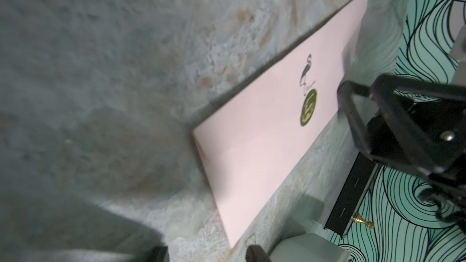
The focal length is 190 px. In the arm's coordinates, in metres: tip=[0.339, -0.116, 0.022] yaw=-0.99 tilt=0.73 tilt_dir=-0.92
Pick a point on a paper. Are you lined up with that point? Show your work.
Paper: at (256, 136)
Where the gripper would land, going straight down: (187, 231)
Error right in the picture ≈ 0.057 m
Error up in the picture ≈ 0.038 m
Picture right, in the arm's axes = (cos(yaw), sin(yaw)) = (cos(-0.99), sin(-0.99)) = (0.549, -0.836)
Picture up, in the arm's axes = (-sin(yaw), cos(yaw)) = (0.836, 0.549)
Move = error right × picture right + error up × picture up = 0.057 × (0.549, -0.836) + 0.038 × (0.836, 0.549) = (0.063, -0.027) m
New position = tip + move = (0.339, -0.116) + (0.063, -0.027) = (0.402, -0.143) m
Distance to move = √(0.063² + (-0.027)²) = 0.069 m
Lined up (within 0.02 m)? 0.069 ≥ 0.02, so no
